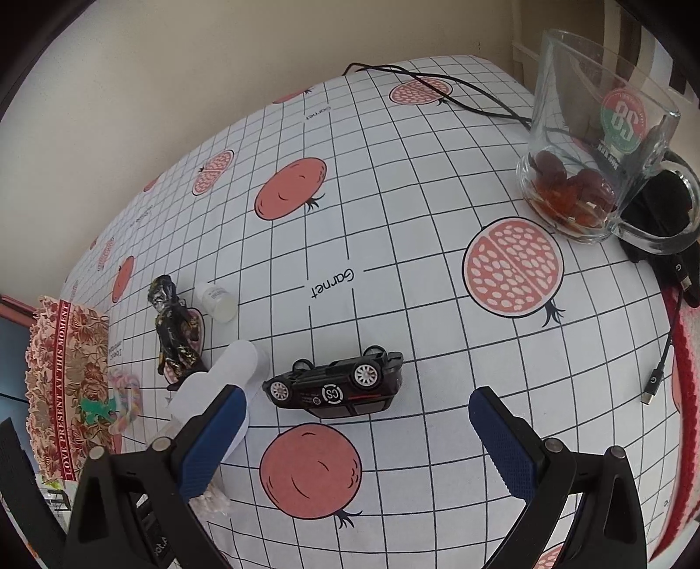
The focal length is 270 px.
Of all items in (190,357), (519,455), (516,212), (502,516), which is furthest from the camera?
(190,357)

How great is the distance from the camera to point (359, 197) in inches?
7.25

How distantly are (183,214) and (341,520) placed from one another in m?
0.34

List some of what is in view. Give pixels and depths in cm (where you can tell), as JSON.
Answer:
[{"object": "black toy car", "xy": [337, 385], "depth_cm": 11.1}, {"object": "glass mug", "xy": [586, 144]}, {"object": "black cable", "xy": [438, 87]}]

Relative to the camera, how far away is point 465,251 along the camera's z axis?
0.492ft

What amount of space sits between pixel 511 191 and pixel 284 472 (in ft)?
0.79

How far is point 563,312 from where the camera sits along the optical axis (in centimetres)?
12.2

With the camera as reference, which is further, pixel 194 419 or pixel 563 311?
pixel 563 311

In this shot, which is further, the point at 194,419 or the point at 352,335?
the point at 352,335

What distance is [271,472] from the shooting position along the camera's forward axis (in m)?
0.14

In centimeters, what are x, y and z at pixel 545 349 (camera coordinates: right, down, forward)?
(10.5, 2.2, 12.0)

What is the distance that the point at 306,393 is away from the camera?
117mm

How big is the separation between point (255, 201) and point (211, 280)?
0.08 m

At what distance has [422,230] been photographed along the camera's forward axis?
16.2 cm

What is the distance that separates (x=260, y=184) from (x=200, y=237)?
0.08 metres

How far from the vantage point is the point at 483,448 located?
11.7 cm

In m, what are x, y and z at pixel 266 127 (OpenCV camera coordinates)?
(-0.109, -0.223, 0.262)

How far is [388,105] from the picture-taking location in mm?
212
